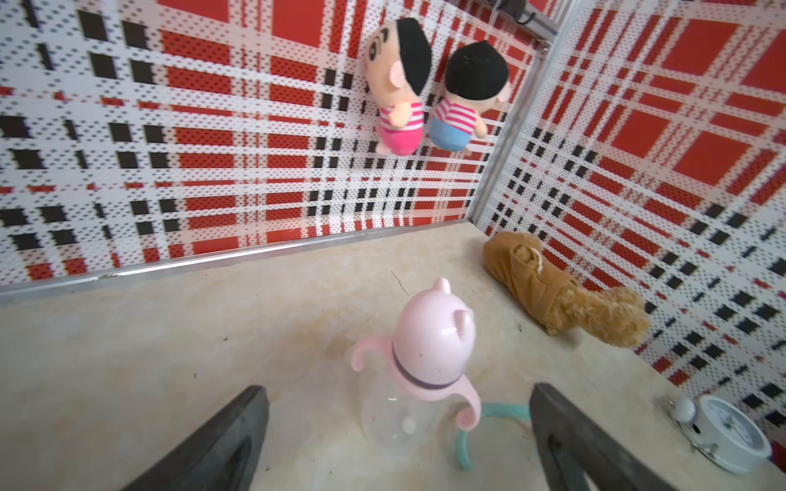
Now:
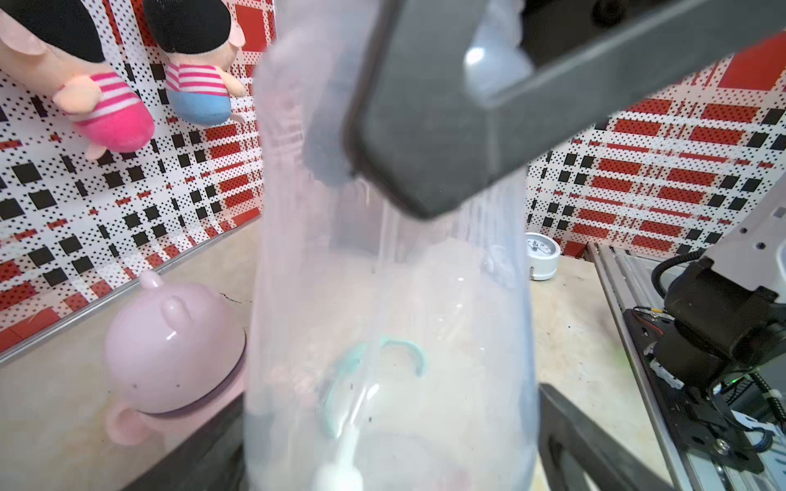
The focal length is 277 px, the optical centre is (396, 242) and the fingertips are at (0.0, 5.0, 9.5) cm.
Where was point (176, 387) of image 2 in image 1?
[437, 370]
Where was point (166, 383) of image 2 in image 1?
[436, 365]
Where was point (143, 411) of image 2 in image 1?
[405, 369]
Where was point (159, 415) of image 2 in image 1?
[409, 377]
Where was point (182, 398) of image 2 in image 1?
[432, 378]
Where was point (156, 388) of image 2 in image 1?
[429, 364]
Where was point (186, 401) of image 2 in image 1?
[432, 381]
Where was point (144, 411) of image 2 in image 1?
[405, 369]
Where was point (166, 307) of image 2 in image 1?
[463, 316]
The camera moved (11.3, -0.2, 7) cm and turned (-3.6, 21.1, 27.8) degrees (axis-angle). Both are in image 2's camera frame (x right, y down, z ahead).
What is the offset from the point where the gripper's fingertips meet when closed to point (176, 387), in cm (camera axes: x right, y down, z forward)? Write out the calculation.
In image 1: (437, 370)
Lens distortion: small
Corrected for the turn = (437, 370) rotated by (3.6, -21.1, -27.8) degrees = (387, 339)
Parallax in x = 387 - 176 = 211 px
Pixels from centre = 387 - 396 = -9 px
Depth = (focal length · move right - pixels from centre · move ahead) / parallax = (277 · 11.3 - (-9) · 7) / 211 = (3130.1 - (-63)) / 211 = 3193.1 / 211 = 15.1 cm
Right of the camera ≈ -12.1 cm
Down from the camera ≈ 7.4 cm
From the fingertips = (right, down, depth) - fingertips = (-12.1, 7.4, 15.1) - (0.0, 5.0, 9.5) = (-12.1, 2.4, 5.6) cm
Would the fingertips close on that exact spot? no
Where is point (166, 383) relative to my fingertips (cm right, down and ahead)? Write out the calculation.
In image 1: (436, 365)
Lens distortion: small
Corrected for the turn = (436, 365) rotated by (3.6, -21.1, -27.8) degrees = (384, 336)
Parallax in x = 384 - 166 = 218 px
Pixels from centre = 384 - 396 = -12 px
Depth = (focal length · move right - pixels from centre · move ahead) / parallax = (277 · 11.3 - (-12) · 7) / 218 = (3130.1 - (-84)) / 218 = 3214.1 / 218 = 14.7 cm
Right of the camera ≈ -12.3 cm
Down from the camera ≈ 7.0 cm
From the fingertips = (right, down, depth) - fingertips = (-12.3, 7.0, 14.7) - (0.0, 5.0, 9.5) = (-12.3, 2.0, 5.2) cm
Would the fingertips close on that exact spot? no
